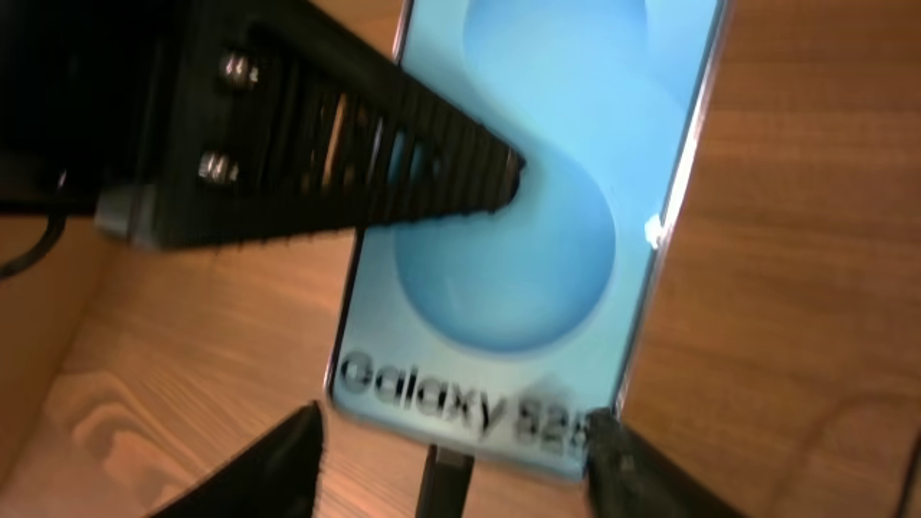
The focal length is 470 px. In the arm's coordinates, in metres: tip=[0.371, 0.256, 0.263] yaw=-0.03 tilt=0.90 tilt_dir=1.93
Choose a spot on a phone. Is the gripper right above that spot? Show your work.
Phone: at (494, 304)
Where the gripper would land: (484, 431)
Gap right in the picture ≈ 0.005 m
Gap up in the picture ≈ 0.027 m
Picture right, in the arm's axes = (cos(yaw), sin(yaw)) = (cos(-0.03), sin(-0.03)) = (1.000, -0.030)
Picture up, in the arm's axes = (-sin(yaw), cos(yaw)) = (0.030, 1.000)
Move = gap right × picture right + gap up × picture up = 0.005 × (1.000, -0.030) + 0.027 × (0.030, 1.000) = (0.006, 0.027) m
Target = tip + move = (0.371, 0.256) + (0.006, 0.027) = (0.377, 0.283) m
Length of the move = √(0.006² + 0.027²) = 0.028 m
Lined up (within 0.02 m)? 0.028 ≥ 0.02, so no
